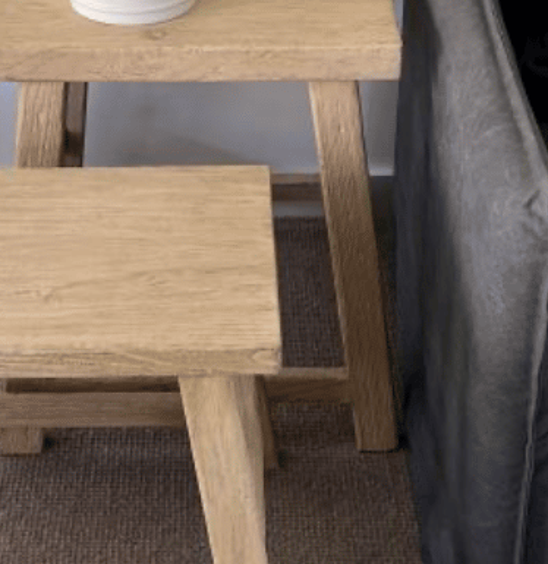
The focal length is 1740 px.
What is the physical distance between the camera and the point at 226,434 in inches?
64.1

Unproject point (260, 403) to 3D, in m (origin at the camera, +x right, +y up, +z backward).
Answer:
(-0.02, -0.14, -2.04)

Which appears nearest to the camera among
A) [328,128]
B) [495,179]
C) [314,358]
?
[495,179]

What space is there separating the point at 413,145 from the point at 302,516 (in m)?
0.46

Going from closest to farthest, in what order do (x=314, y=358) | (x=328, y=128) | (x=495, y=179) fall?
(x=495, y=179)
(x=328, y=128)
(x=314, y=358)

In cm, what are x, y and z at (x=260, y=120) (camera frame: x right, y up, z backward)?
(-2, 23, -252)

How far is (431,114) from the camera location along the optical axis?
1.93 meters

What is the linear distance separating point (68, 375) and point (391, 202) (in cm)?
104

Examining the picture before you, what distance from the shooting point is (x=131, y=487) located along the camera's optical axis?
83.3 inches

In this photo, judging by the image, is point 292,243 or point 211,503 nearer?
point 211,503

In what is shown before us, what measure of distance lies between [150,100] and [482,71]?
0.83 metres

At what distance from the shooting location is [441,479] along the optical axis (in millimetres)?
1893

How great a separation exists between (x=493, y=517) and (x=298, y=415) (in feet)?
1.67

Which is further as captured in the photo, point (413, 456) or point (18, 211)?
point (413, 456)

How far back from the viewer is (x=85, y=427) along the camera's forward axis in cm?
207

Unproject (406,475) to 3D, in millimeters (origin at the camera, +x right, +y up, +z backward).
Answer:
(160, -233, -2137)

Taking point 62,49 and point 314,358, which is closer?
point 62,49

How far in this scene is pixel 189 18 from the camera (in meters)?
1.94

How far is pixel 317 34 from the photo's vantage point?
191 cm

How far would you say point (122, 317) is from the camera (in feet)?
5.28

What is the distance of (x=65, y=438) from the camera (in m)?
2.20

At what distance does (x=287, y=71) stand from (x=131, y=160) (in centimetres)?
70

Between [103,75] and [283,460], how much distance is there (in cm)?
55
